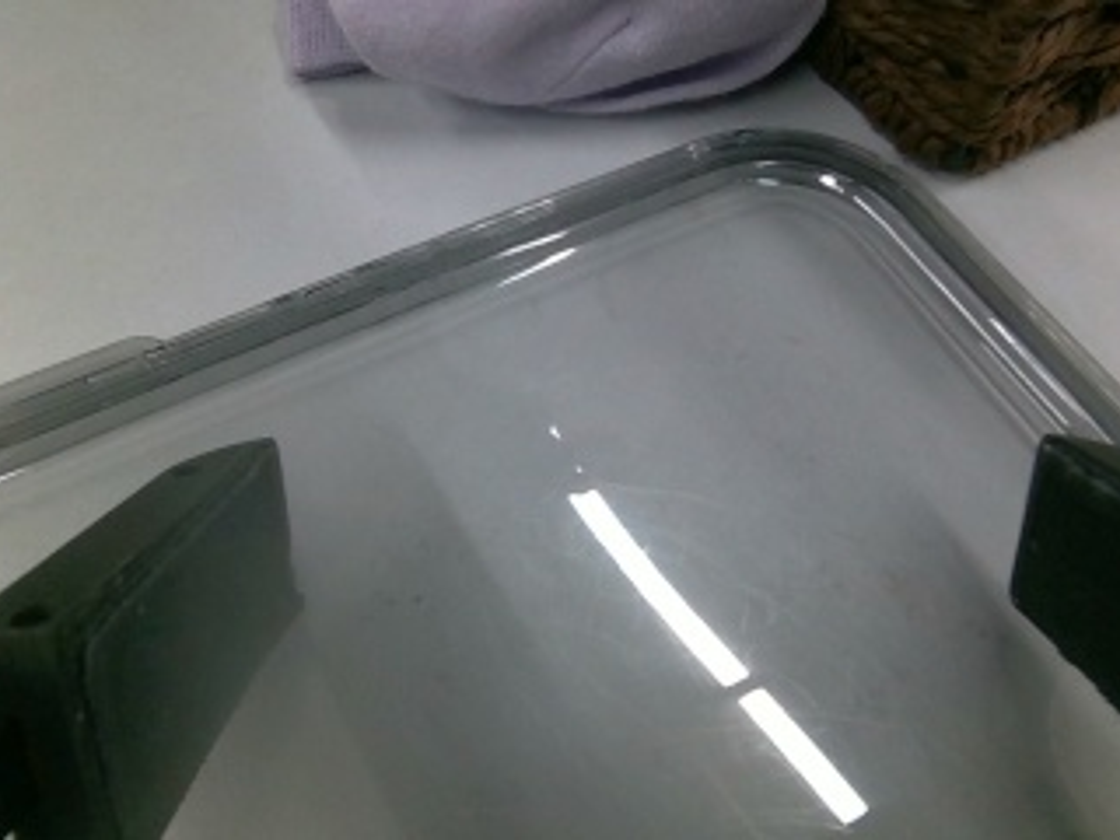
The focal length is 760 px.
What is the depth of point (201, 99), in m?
0.151
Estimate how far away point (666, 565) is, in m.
0.104
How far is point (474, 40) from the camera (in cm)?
12.7
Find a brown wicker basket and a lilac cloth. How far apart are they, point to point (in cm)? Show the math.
Brown wicker basket: pixel (978, 78), depth ≈ 11.9 cm
Lilac cloth: pixel (554, 54), depth ≈ 12.6 cm
Offset in the image plane ≈ 6.7 cm
Depth offset = 12.6 - 11.9 = 0.7 cm
Distance = sqrt(offset in the image plane^2 + depth offset^2) = sqrt(6.7^2 + 0.7^2) = 6.7 cm
